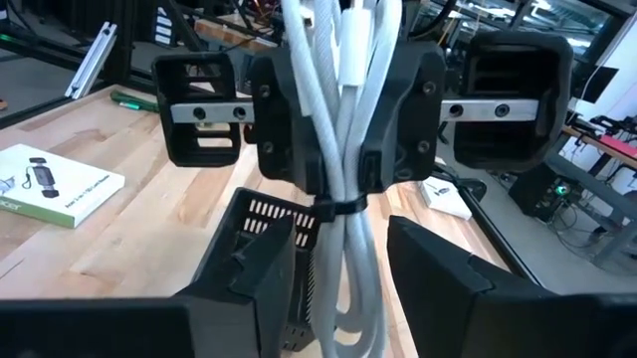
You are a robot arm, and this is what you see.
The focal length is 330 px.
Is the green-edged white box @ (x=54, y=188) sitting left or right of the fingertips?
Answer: left
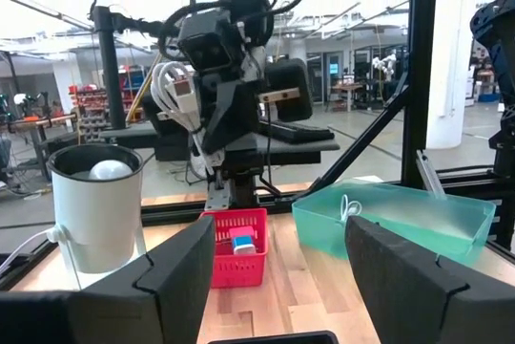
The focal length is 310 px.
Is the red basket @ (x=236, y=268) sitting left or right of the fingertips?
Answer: left
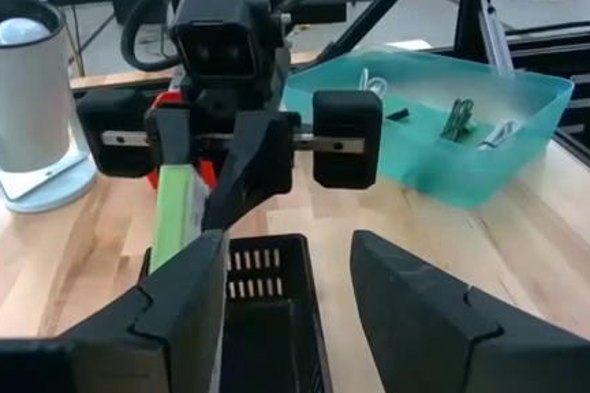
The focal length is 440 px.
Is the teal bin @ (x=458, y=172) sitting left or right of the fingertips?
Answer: right
